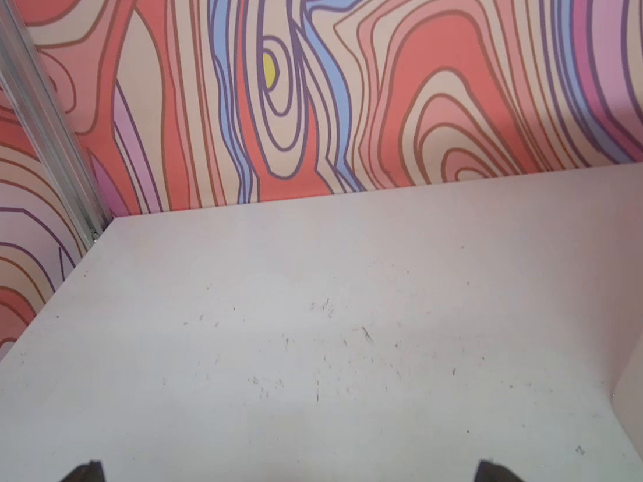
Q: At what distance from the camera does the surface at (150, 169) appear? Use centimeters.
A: About 49.3 centimeters
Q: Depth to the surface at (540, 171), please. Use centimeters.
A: About 48.1 centimeters
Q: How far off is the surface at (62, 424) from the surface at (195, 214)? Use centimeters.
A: About 26.6 centimeters
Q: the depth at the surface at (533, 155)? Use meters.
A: About 0.473 meters
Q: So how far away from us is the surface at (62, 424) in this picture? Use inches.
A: About 9.8 inches
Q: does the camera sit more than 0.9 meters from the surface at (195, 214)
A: No
